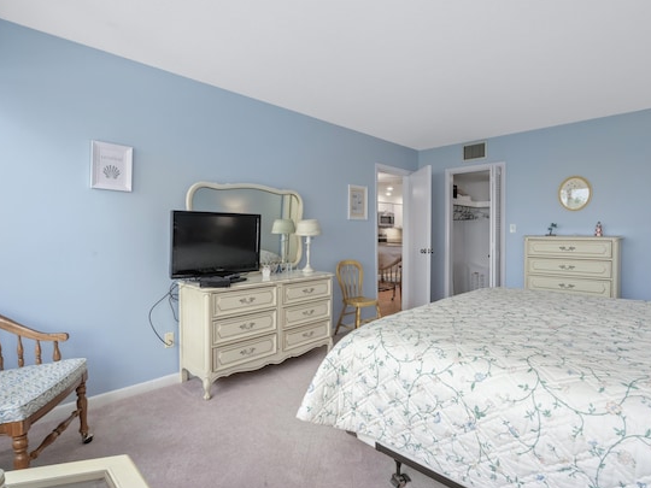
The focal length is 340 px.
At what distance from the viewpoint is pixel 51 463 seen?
1.83 meters

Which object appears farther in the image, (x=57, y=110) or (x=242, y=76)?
(x=242, y=76)

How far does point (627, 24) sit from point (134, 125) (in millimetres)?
3357

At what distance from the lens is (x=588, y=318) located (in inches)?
73.3

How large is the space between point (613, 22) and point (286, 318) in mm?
3038

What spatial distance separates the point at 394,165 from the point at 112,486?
14.8 feet

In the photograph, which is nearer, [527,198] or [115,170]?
[115,170]

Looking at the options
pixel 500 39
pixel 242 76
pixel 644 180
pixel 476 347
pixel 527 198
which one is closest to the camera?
pixel 476 347

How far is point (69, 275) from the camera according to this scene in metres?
2.33

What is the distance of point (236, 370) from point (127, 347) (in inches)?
32.2

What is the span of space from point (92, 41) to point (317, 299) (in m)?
2.56

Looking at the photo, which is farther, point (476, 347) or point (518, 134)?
point (518, 134)

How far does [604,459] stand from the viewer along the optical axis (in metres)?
0.99

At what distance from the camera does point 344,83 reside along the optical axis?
9.47 ft

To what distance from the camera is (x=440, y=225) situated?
5.05 m

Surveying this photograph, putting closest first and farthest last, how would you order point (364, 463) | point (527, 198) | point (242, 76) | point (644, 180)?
point (364, 463), point (242, 76), point (644, 180), point (527, 198)

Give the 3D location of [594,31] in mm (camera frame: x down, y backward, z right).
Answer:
(-1351, -2073, 1717)

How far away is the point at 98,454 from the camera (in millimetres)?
1900

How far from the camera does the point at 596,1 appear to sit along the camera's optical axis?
70.8 inches

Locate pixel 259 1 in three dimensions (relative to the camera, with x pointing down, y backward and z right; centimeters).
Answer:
(-134, -187, -36)

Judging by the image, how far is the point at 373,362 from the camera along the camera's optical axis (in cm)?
157

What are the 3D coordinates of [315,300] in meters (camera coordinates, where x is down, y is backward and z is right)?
(0.52, -3.16, -0.09)

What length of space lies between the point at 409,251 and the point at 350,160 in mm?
1683
